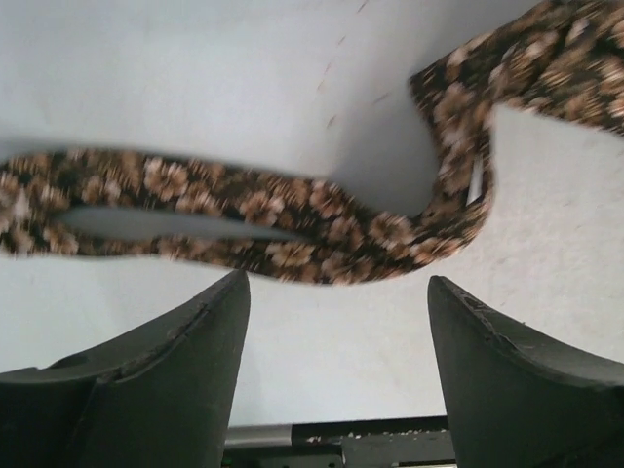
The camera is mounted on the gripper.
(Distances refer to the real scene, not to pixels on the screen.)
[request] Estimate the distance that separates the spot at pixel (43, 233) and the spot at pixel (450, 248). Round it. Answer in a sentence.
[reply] The real-world distance between the spot at pixel (43, 233) and the spot at pixel (450, 248) is approximately 25 cm.
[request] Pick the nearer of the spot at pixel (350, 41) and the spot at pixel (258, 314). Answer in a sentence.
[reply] Between the spot at pixel (350, 41) and the spot at pixel (258, 314), the lens is nearest to the spot at pixel (350, 41).
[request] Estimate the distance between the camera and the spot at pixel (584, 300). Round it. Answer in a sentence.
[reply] Looking through the camera, the spot at pixel (584, 300) is about 29 cm away.
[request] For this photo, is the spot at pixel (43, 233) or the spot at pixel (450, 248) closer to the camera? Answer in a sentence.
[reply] Out of the spot at pixel (43, 233) and the spot at pixel (450, 248), closest to the camera is the spot at pixel (450, 248).
